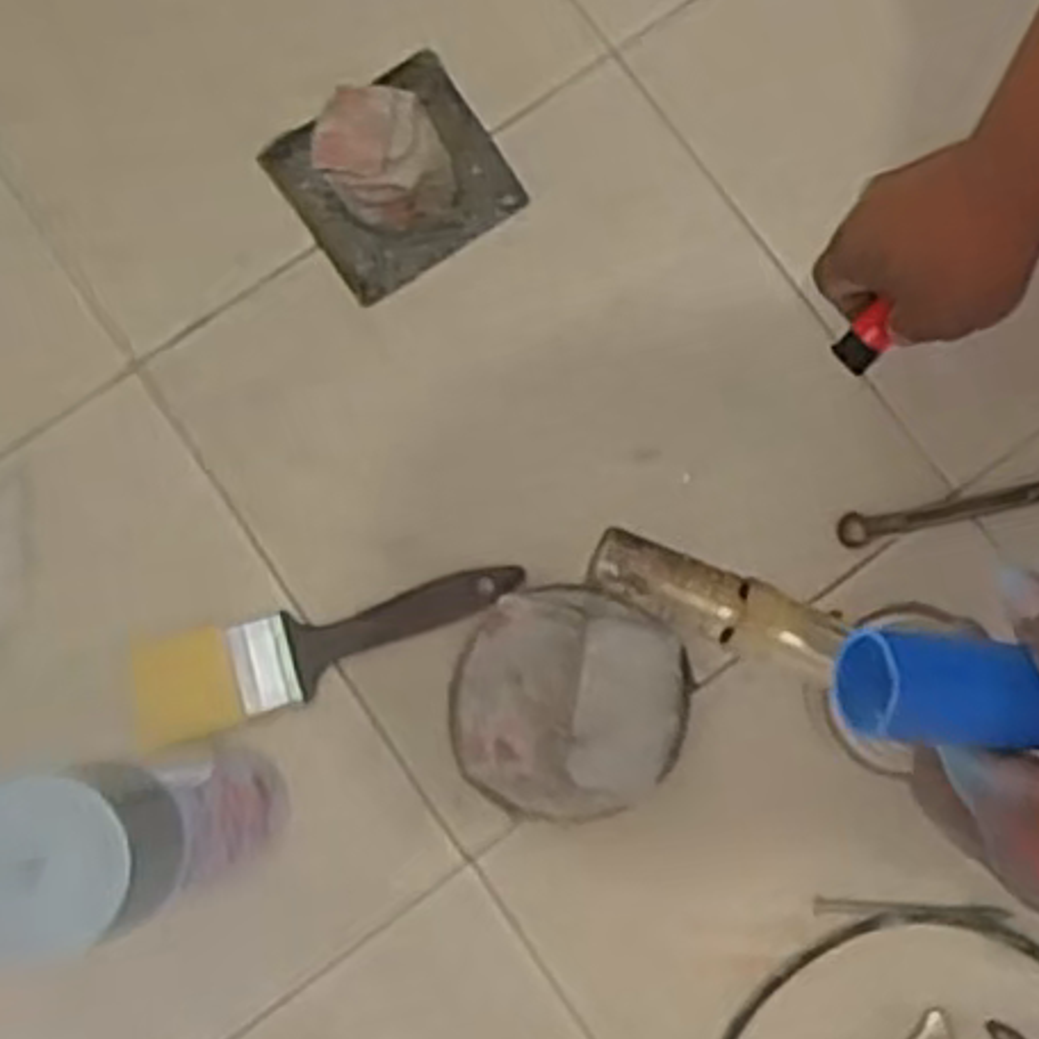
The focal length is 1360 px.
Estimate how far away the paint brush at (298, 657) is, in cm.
65.7
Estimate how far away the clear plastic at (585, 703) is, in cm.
64.8
